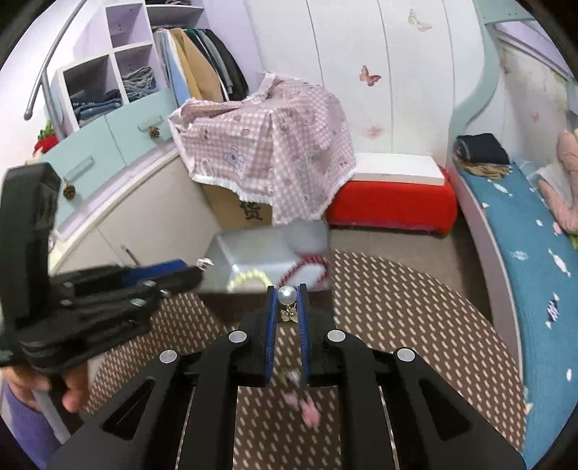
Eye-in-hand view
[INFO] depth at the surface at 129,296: 10.0 centimeters
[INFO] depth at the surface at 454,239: 108.8 centimeters
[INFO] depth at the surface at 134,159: 70.4 centimeters
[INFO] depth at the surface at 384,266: 26.8 centimeters
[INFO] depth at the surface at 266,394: 18.3 centimeters
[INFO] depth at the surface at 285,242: 28.4 centimeters
